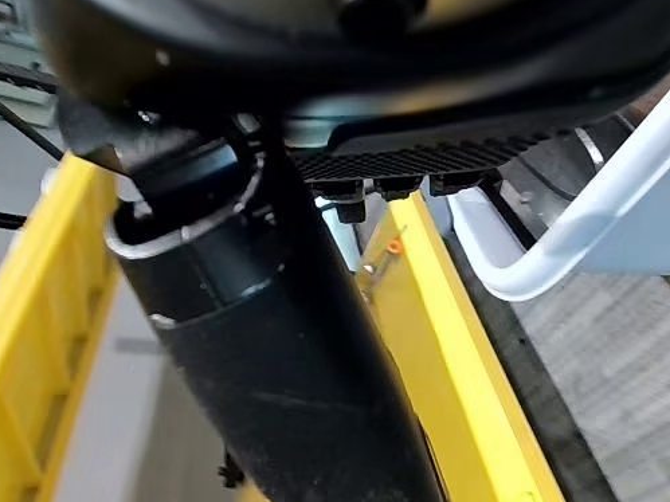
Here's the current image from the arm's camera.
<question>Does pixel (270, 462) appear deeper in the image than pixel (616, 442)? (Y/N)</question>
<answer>N</answer>
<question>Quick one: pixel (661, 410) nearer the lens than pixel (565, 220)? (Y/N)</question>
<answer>N</answer>
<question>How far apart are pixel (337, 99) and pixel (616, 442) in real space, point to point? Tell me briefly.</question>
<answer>Close to 855 mm.</answer>
